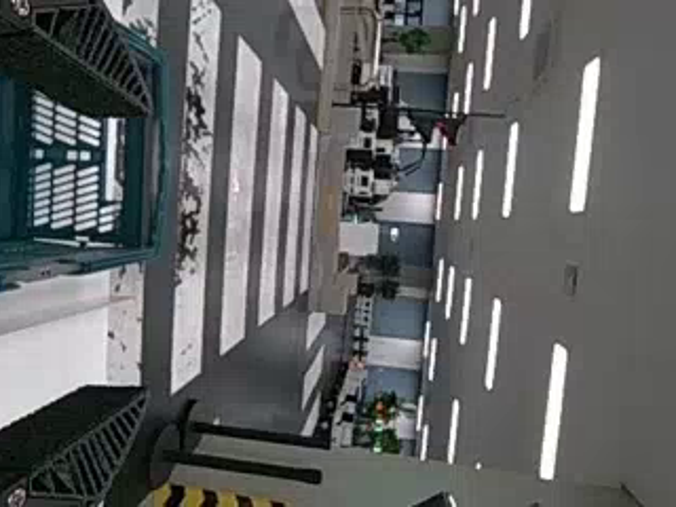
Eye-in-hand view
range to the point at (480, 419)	6.69 m
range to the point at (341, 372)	12.21 m
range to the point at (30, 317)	0.48 m
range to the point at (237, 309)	3.56 m
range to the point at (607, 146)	3.54 m
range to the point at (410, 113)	6.37 m
